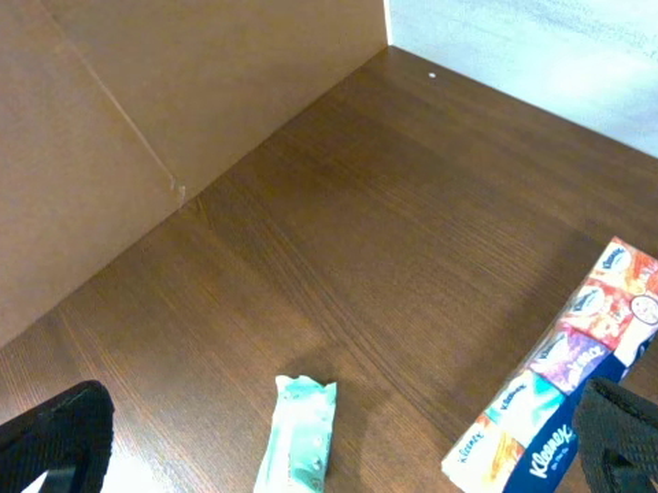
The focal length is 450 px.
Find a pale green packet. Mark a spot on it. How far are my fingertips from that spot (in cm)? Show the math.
Where the fingertips would meet: at (356, 405), depth ≈ 9.5 cm
Pale green packet: at (298, 449), depth ≈ 38.2 cm
Ahead = object depth - fingertip depth = 38.2 - 9.5 = 28.7 cm
Right of the fingertips ≈ -5.4 cm
Down from the fingertips ≈ 14.1 cm
Total distance = √(ahead² + right² + down²) = √(28.7² + (-5.4)² + 14.1²) = 32.4 cm
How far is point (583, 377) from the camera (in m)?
0.355
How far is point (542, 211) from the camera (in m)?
0.518
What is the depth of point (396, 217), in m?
0.547
